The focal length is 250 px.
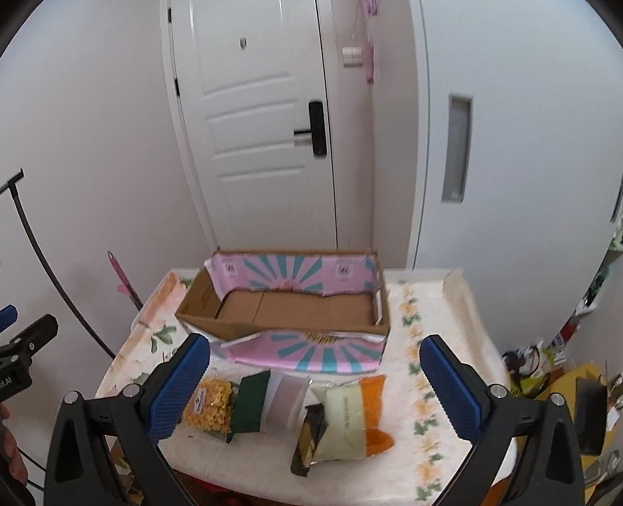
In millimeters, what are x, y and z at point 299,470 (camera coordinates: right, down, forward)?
(-16, 264, 220)

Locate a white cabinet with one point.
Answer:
(517, 151)

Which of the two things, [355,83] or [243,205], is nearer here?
[355,83]

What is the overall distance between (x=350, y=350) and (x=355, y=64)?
111.5 cm

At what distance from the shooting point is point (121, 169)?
30.65 inches

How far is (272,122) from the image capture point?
3.518 feet

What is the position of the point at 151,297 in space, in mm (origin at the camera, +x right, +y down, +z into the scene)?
(-357, 94, 471)

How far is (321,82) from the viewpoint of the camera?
0.93 meters

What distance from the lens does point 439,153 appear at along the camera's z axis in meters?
0.36

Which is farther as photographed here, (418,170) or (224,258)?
(224,258)

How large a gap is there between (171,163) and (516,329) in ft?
5.51

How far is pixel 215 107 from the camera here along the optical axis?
3.398 feet

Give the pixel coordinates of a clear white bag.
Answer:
(286, 401)

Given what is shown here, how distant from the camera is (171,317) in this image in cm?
46.7

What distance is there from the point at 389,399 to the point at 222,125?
1.29m

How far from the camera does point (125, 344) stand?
377 millimetres

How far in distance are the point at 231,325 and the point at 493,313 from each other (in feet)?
2.22

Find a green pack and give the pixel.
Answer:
(250,403)

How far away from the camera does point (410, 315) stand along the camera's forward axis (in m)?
0.42

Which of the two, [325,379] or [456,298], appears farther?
[456,298]
